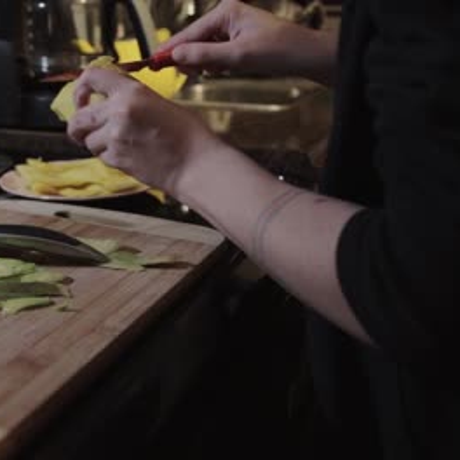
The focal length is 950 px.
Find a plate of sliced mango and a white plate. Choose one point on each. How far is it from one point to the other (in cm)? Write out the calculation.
Plate of sliced mango: pixel (70, 180), depth ≈ 109.5 cm
White plate: pixel (25, 192), depth ≈ 107.3 cm
Gap in the image plane ≈ 5.2 cm
Depth gap = 109.5 - 107.3 = 2.2 cm
Straight-line distance = √(gap in the image plane² + depth gap²) = √(5.2² + 2.2²) = 5.6 cm
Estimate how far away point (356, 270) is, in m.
0.646
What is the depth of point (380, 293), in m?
0.637
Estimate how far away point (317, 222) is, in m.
0.678
